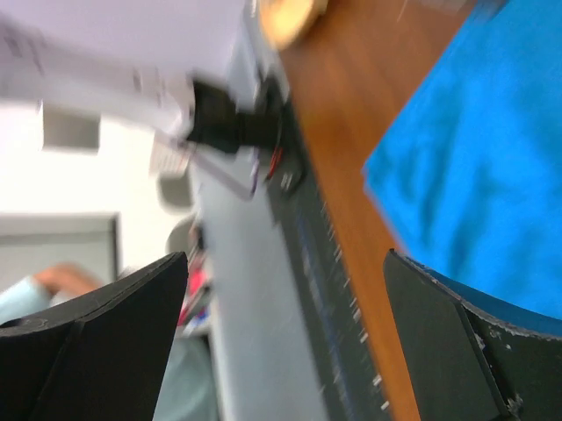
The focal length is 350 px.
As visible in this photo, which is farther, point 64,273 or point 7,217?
point 7,217

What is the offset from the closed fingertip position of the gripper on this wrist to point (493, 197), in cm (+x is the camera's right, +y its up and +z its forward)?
(14.6, 3.1, 9.0)

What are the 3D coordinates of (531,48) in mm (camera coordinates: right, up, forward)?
(155, 106, 217)

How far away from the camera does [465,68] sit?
0.254 metres

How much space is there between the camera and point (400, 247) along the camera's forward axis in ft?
1.046

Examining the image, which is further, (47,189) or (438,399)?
(47,189)

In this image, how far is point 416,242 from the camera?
0.299m

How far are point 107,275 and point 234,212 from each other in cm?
196.6

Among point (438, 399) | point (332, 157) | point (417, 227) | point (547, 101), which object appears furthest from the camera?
point (332, 157)

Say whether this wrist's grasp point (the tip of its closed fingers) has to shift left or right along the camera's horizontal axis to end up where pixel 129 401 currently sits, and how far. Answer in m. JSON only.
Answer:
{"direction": "left", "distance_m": 0.043}

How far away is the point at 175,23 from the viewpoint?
627 mm

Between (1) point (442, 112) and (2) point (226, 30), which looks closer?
(1) point (442, 112)

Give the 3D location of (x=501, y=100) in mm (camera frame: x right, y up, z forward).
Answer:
(146, 79, 234)

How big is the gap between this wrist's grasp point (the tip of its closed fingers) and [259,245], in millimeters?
446

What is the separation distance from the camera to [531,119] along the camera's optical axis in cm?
21.7

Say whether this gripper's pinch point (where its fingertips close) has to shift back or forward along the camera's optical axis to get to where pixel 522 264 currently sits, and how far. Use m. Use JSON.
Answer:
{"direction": "forward", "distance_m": 0.074}

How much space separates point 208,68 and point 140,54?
0.135m

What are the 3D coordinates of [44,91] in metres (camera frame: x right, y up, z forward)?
(-0.231, 0.118, 0.324)

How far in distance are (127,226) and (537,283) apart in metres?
2.517

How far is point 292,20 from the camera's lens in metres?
0.444

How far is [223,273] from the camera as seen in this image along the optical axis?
0.762 m

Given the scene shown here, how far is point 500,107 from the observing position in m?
0.234

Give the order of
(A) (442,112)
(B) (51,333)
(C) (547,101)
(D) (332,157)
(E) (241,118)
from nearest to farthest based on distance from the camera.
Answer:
(B) (51,333) → (C) (547,101) → (A) (442,112) → (D) (332,157) → (E) (241,118)

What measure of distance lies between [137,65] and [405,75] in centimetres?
58.1

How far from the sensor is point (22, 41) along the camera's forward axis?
308 millimetres

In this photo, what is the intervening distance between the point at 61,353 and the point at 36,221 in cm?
271.9

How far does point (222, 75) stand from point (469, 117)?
24.55 inches
